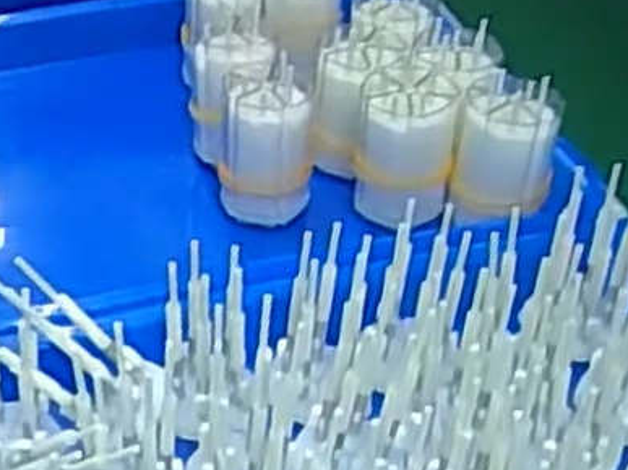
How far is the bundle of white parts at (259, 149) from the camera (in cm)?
51.7
